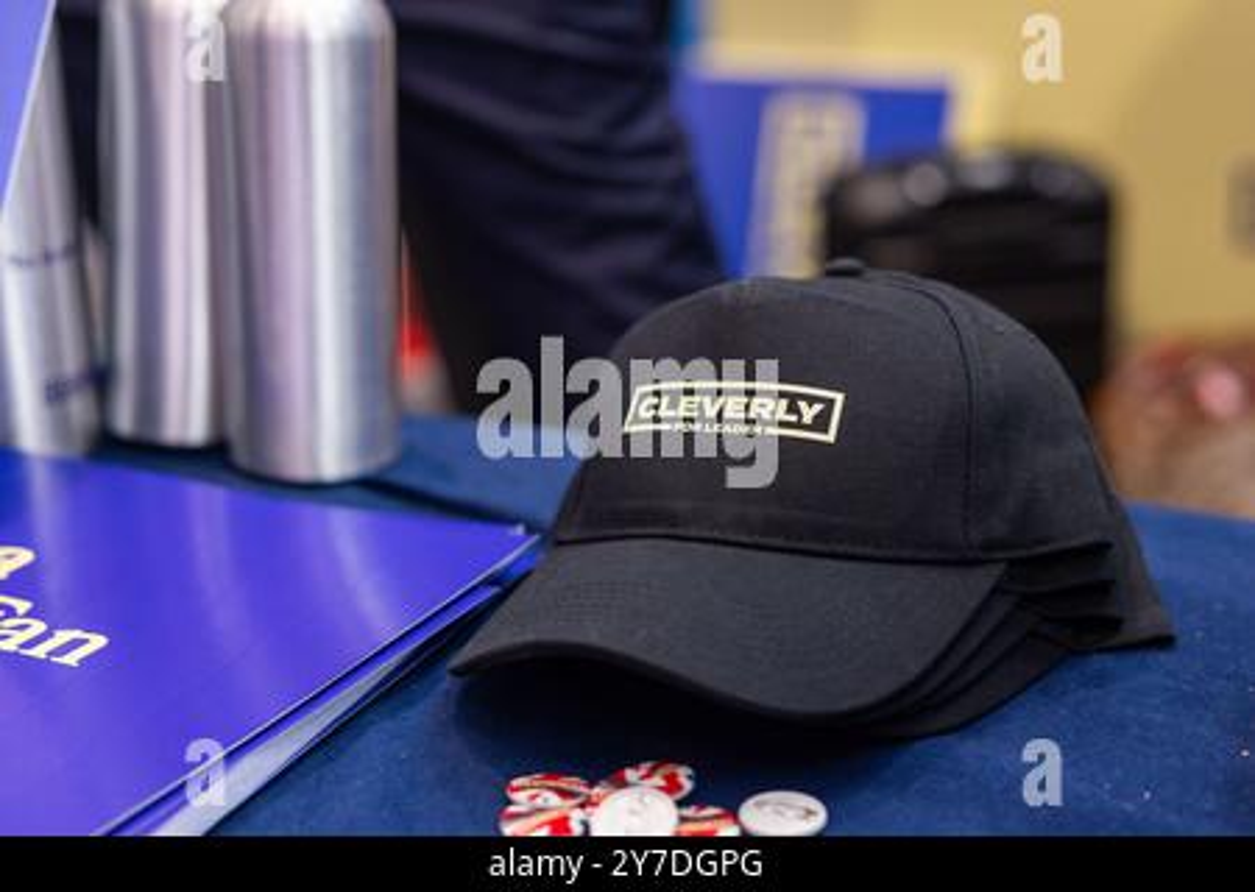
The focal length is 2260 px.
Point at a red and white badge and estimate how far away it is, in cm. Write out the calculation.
Position in the image: (648, 779)
Edges: (595, 787), (693, 776)
Size in the image = √((693 - 595)² + (787 - 776)²) = 99 px
Physical size ≈ 3.3 cm
Distance from the camera = focal length × physical size / size in the image = 2260 × 3.3 / 99 = 75.3 cm
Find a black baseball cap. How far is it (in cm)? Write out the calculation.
Position in the image: (838, 508)
Edges: (453, 670), (1066, 380)
Size in the image = √((1066 - 453)² + (670 - 380)²) = 678 px
Physical size ≈ 24.5 cm
Distance from the camera = focal length × physical size / size in the image = 2260 × 24.5 / 678 = 81.7 cm
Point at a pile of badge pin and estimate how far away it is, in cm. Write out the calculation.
Position in the image: (648, 806)
Edges: (508, 804), (826, 815)
Size in the image = √((826 - 508)² + (815 - 804)²) = 318 px
Physical size ≈ 10.3 cm
Distance from the camera = focal length × physical size / size in the image = 2260 × 10.3 / 318 = 73.2 cm
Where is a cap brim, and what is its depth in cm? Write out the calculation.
Position in the image: (737, 623)
Edges: (497, 611), (960, 628)
Size in the image = √((960 - 497)² + (628 - 611)²) = 463 px
Physical size ≈ 15.9 cm
Distance from the camera = focal length × physical size / size in the image = 2260 × 15.9 / 463 = 77.6 cm
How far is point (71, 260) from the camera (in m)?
1.03
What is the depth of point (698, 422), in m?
0.85
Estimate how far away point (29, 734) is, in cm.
75.1
